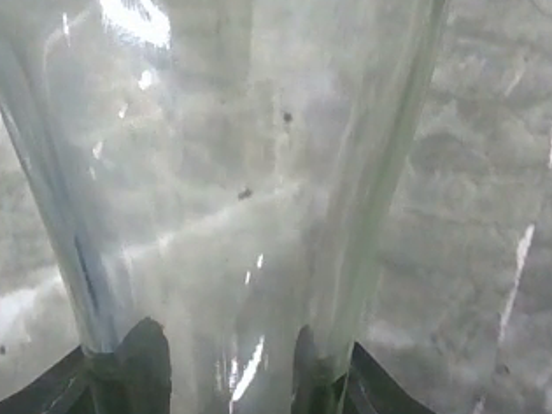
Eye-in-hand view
In this picture, how far from the camera is the spot at <523, 246>, in centimetres? Just the number.
=> 16.9
What is the direct line distance between the spot at <321, 285> and the spot at <99, 190>, in centimetres? Just the number.
=> 5.9
Has the spot at <97, 378> got more than 6 centimetres of space between it and the camera? Write 1 for yes and 0 for no.
=> 1
Say how far the spot at <97, 378> is from the spot at <523, 246>. [centimetres] Just the number.
=> 9.8
